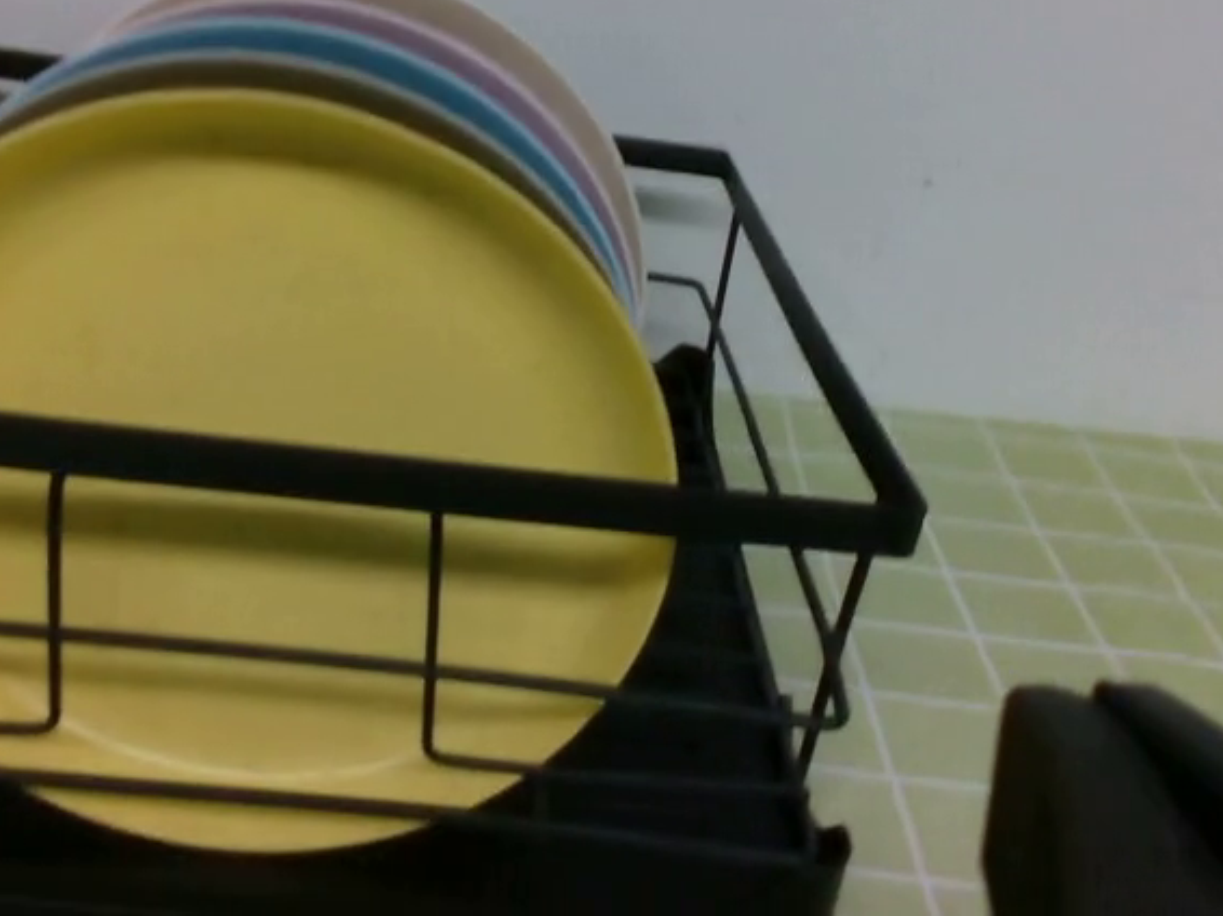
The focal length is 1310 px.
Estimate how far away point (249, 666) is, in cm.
32.1
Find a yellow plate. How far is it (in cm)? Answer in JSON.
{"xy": [271, 266], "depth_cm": 30.1}
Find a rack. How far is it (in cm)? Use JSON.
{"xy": [686, 770], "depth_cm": 36.0}
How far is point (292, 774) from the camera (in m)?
0.32
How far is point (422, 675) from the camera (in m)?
0.29
